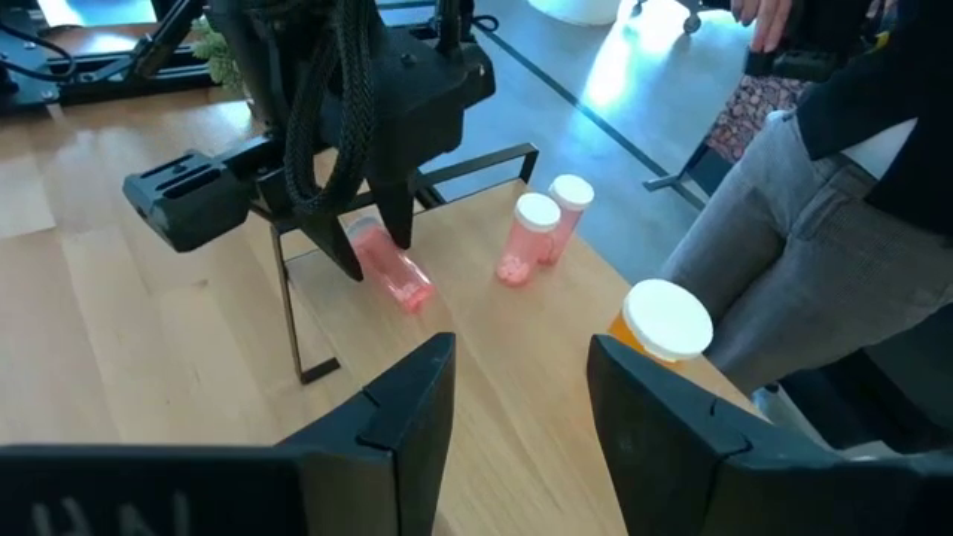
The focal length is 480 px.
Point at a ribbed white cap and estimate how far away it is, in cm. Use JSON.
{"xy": [538, 213], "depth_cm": 29.4}
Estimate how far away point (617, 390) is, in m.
0.087
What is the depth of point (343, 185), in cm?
18.7
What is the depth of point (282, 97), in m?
0.207
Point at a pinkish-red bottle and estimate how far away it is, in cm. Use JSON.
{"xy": [571, 191], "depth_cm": 30.8}
